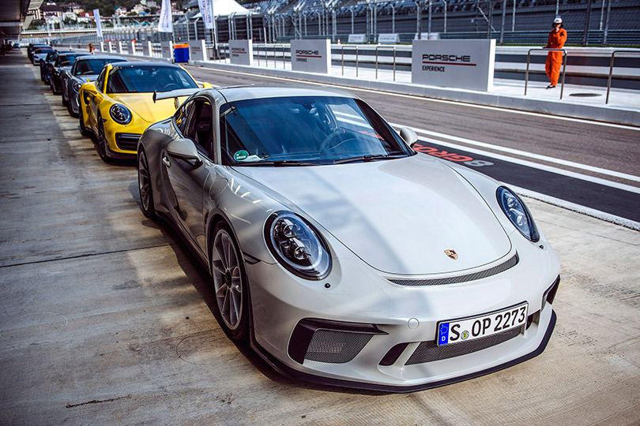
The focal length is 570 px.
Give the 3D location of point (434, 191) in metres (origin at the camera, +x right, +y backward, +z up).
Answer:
(0.69, -3.45, 0.13)

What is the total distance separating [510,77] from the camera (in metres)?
20.5

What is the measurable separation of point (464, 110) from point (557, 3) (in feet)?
59.5

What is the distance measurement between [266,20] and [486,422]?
142 feet

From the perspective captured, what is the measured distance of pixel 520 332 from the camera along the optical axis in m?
2.89

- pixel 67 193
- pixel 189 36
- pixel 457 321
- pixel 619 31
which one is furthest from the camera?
pixel 189 36

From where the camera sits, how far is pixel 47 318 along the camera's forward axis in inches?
146

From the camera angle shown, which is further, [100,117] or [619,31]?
[619,31]

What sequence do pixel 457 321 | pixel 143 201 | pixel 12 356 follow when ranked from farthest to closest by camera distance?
pixel 143 201 → pixel 12 356 → pixel 457 321

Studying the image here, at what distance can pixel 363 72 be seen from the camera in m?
24.2

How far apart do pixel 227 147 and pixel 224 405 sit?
172cm

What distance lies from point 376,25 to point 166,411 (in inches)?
1478

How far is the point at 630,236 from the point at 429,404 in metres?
3.26

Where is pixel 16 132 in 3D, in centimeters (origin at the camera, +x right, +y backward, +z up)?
(-614, -1160, 162)

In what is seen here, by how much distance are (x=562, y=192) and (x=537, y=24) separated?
24489 millimetres

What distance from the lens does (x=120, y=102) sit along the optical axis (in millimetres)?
7988

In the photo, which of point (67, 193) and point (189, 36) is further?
point (189, 36)

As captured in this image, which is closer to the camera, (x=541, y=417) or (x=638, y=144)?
(x=541, y=417)

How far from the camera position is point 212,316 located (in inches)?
146

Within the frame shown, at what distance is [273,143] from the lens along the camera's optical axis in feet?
12.6

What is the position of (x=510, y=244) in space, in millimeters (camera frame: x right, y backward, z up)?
(1032, -3104, -173)

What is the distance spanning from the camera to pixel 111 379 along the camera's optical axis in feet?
9.89

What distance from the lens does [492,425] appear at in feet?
8.55
